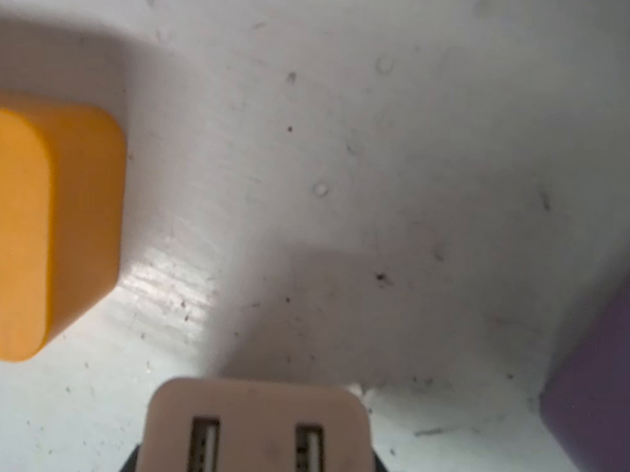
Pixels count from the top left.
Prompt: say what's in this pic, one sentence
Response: A scuffed pale grey surface with an orange block on the left, a purple object at the right edge and a pinkish part with two slots at the bottom.

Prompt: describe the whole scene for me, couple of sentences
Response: The camera looks at a light grey surface covered in small dark specks and scuffs, with soft shadows across it. A rounded orange block is cut off by the left edge, and part of a purple object shows at the lower right. At the bottom centre is a pinkish-beige part with two dark slots, possibly a gripper fingertip.

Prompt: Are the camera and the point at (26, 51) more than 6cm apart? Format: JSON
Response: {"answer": true}

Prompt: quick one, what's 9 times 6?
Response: 9 times 6 is 54.

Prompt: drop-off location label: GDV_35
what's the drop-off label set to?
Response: GDV_35

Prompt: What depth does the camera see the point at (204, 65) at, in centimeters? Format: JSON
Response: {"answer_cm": 8.8}

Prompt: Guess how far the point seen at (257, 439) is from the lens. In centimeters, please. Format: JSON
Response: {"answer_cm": 7.4}

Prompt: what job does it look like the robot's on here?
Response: It's not clear, but it may be getting ready to pick up or move one of the coloured objects.

